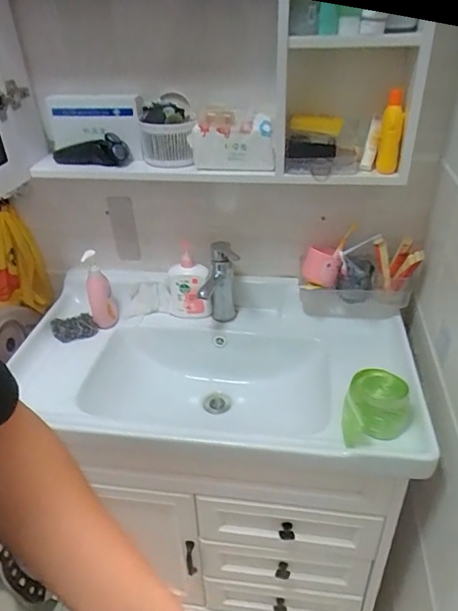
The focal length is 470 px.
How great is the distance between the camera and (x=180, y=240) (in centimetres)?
103.1

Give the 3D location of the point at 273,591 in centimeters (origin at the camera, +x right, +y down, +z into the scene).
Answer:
(9.6, 62.2, 102.2)

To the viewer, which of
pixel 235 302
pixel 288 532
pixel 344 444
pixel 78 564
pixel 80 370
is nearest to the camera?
pixel 78 564

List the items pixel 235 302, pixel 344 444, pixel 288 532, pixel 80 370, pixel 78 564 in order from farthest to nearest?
pixel 235 302, pixel 80 370, pixel 288 532, pixel 344 444, pixel 78 564

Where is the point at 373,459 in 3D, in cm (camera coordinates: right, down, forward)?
(22.5, 23.9, 73.2)

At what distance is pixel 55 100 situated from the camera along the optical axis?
90.3 centimetres

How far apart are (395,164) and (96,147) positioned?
54.3 centimetres

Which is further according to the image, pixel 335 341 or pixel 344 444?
pixel 335 341

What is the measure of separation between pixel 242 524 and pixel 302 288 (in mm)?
498

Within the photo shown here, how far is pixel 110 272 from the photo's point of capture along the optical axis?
3.691 feet

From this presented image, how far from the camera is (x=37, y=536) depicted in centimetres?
37.5

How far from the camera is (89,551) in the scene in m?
0.37

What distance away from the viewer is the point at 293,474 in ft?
2.66

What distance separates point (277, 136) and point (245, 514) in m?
0.70

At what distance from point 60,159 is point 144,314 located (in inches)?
15.25

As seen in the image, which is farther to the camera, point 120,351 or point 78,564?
point 120,351

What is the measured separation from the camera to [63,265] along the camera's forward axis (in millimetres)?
1145

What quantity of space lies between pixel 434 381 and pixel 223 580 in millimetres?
622

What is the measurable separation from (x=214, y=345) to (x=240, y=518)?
367 millimetres

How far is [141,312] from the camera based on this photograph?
1.12m

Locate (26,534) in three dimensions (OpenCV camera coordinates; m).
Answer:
(-0.162, 0.184, 0.377)

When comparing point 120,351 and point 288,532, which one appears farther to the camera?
point 120,351

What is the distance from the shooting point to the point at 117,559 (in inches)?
14.42
